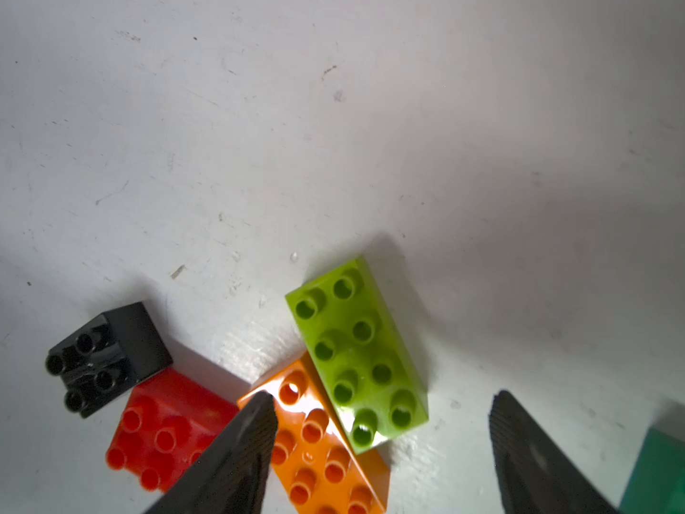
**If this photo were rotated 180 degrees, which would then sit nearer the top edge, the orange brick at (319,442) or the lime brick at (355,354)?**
The orange brick

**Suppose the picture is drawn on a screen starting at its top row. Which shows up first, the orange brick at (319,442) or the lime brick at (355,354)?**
The lime brick

